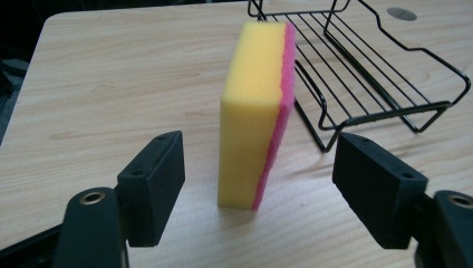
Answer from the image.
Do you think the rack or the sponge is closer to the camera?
The sponge.
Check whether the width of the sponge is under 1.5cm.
No.
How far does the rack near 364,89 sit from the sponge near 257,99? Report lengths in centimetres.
Approximately 22.7cm.
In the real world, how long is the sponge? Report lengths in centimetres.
Approximately 12.4cm.
